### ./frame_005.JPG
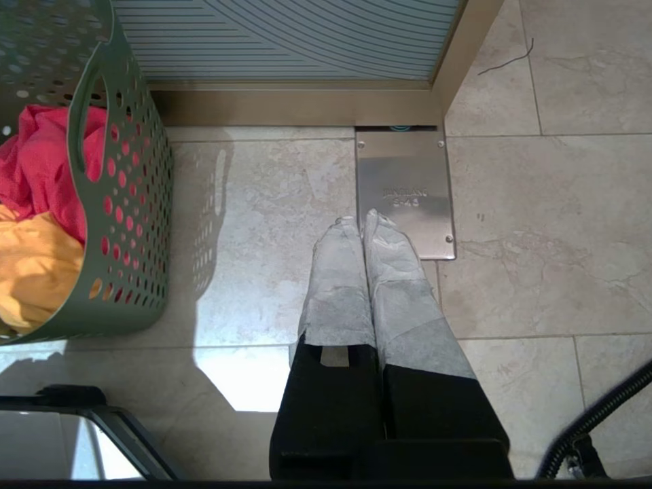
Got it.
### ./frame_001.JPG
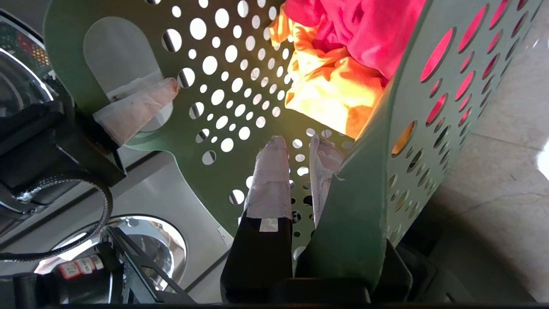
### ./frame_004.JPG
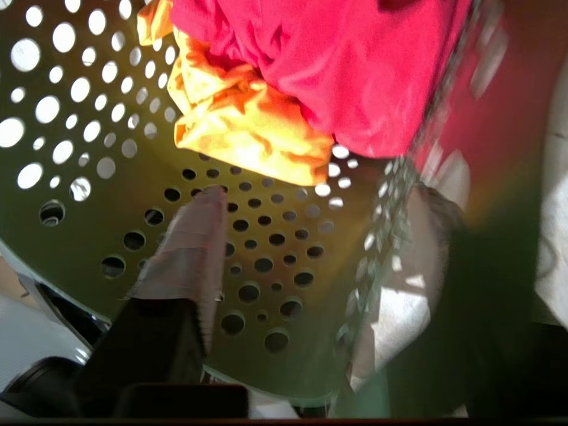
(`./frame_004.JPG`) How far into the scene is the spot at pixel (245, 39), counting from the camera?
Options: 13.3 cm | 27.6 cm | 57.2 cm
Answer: 27.6 cm
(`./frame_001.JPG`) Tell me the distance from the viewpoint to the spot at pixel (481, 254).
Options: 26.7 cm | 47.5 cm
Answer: 47.5 cm
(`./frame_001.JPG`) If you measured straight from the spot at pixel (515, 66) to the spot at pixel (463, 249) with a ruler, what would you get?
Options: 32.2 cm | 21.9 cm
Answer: 32.2 cm
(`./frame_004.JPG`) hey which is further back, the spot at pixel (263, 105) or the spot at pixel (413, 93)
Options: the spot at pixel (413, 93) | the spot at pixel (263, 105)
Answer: the spot at pixel (263, 105)
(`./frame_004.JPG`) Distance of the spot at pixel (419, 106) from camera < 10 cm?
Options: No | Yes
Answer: No
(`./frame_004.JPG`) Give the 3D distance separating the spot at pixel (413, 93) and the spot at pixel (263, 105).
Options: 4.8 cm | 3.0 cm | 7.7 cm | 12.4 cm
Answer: 12.4 cm
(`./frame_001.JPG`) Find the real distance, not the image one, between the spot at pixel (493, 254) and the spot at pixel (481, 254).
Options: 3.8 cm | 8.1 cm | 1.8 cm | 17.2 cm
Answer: 1.8 cm
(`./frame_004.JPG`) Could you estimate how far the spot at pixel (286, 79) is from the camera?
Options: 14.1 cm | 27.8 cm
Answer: 27.8 cm
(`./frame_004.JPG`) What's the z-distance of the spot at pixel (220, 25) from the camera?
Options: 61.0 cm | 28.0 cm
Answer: 28.0 cm
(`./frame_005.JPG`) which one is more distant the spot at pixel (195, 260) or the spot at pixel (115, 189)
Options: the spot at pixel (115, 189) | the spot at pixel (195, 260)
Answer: the spot at pixel (195, 260)
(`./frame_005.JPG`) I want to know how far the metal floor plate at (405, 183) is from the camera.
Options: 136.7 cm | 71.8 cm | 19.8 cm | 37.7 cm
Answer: 71.8 cm
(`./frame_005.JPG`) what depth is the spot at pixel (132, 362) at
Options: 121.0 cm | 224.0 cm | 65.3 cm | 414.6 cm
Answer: 65.3 cm
